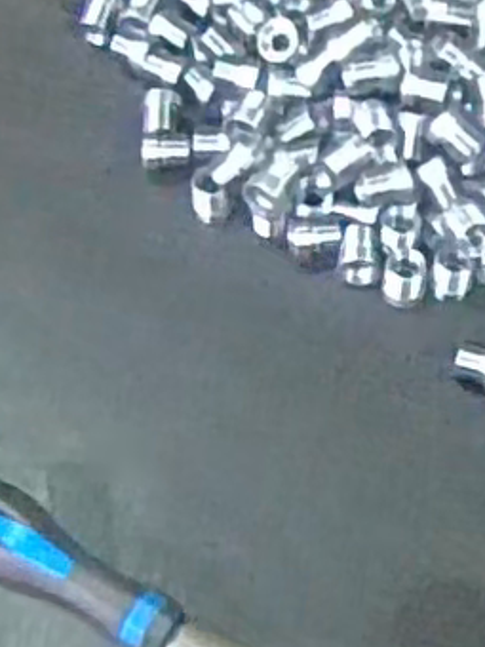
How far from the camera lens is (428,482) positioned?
0.47 metres

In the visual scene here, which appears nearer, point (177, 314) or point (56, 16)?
point (177, 314)

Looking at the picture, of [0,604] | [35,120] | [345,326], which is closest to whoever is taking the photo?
[0,604]

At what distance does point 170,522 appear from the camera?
464 mm

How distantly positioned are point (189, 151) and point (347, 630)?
24.3 cm

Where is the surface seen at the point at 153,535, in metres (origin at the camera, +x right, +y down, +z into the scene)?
(-0.036, 0.087, 0.461)

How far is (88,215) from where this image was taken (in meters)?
0.55

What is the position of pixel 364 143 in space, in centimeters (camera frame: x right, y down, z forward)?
(5.7, -8.4, 51.4)

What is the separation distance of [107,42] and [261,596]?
305 millimetres

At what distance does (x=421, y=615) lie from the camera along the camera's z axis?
0.44 meters

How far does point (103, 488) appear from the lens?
0.48 meters

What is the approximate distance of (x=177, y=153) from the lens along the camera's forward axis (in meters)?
0.55

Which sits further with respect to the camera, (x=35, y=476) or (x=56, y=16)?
(x=56, y=16)

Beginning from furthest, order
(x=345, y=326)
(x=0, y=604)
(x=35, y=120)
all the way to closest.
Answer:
1. (x=35, y=120)
2. (x=345, y=326)
3. (x=0, y=604)

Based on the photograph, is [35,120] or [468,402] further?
[35,120]

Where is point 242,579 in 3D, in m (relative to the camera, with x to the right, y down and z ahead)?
(0.000, 0.104, 0.451)

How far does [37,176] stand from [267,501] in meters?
0.21

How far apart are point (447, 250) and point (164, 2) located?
215 millimetres

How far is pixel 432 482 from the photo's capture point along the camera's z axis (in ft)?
1.54

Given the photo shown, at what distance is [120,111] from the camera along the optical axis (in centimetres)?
57.8

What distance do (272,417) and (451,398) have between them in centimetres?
8.0

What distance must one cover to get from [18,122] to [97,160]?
1.92 inches

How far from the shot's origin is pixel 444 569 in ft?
1.48
